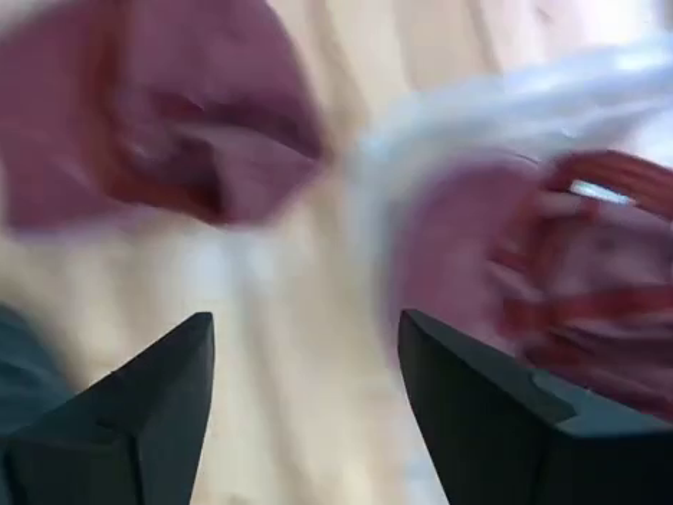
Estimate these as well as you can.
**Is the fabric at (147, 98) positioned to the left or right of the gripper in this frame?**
left

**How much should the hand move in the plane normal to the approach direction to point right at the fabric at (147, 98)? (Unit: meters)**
left by 0.094, up by 0.046

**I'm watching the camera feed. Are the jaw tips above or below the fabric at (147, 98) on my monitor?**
below

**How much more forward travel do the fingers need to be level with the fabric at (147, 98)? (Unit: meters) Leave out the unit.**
0.237

